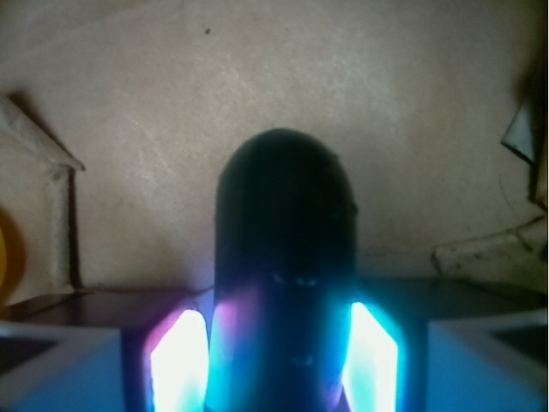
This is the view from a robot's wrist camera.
**Question:** Need depth of the spot at x=460, y=41 from the camera.
**Answer:** 5.8 cm

**Question:** distance from the spot at x=454, y=262 to the spot at x=130, y=254?
**Answer:** 7.7 cm

**Question:** Measure the straight-line distance from the spot at x=497, y=139 to the spot at x=460, y=41.
**Answer:** 2.4 cm

**Question:** Give me the range from the camera to the spot at x=454, y=262.
**Answer:** 6.4 cm

**Question:** need distance the spot at x=12, y=210 to the spot at x=346, y=64
**Answer:** 8.8 cm

**Question:** Is the spot at x=130, y=254 less than 5 cm out from the lens? Return a boolean.
**Answer:** False

**Question:** how far away is the spot at x=136, y=150 from the camera in this shot
**Answer:** 6.6 cm

